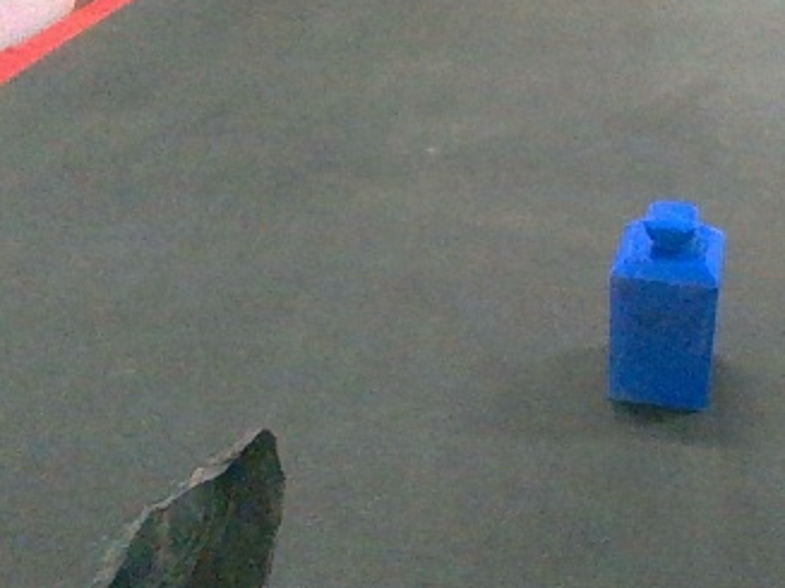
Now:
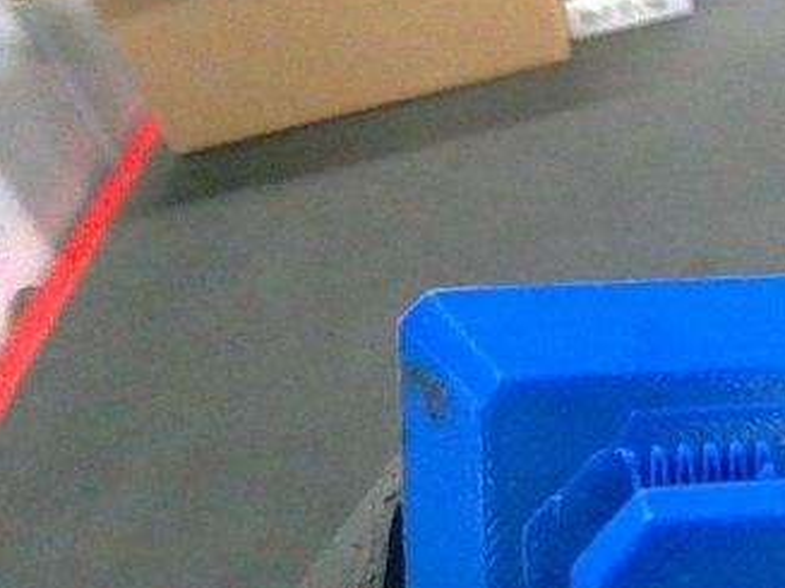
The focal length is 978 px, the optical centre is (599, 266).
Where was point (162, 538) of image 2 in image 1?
[170, 144]
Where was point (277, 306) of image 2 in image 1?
[318, 40]
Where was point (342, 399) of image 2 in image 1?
[358, 100]
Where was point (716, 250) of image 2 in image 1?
[719, 82]
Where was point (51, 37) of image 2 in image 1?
out of view
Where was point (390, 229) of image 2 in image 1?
[435, 17]
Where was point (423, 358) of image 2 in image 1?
moved
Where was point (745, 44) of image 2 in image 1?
out of view
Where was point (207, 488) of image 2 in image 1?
[220, 125]
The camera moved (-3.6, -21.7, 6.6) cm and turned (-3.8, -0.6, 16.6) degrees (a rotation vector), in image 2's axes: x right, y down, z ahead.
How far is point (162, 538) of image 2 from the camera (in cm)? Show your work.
Same point in image 1: (170, 144)
Lens distortion: small
With the camera's turn undone = (170, 144) rotated by (3.8, 0.6, -16.6) degrees = (153, 206)
Shift in y = 206 - 538 = -332 px
Pixels from centre = 206 - 266 = -60 px
Depth = (focal length * move down - pixels from centre * move ahead) / shift = (978 * (-21.7) - (-60) * 6.6) / (-332) = (-21222.6 - (-396)) / (-332) = -20826.6 / (-332) = 62.7 cm
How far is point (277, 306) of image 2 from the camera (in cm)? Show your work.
Same point in image 1: (318, 40)
Lens distortion: small
With the camera's turn undone = (318, 40) rotated by (3.8, 0.6, -16.6) degrees = (262, 62)
Shift in y = 62 - 306 = -244 px
Pixels from centre = 62 - 266 = -204 px
Depth = (focal length * move down - pixels from centre * move ahead) / shift = (978 * (-21.7) - (-204) * 6.6) / (-244) = (-21222.6 - (-1346.4)) / (-244) = -19876.2 / (-244) = 81.5 cm
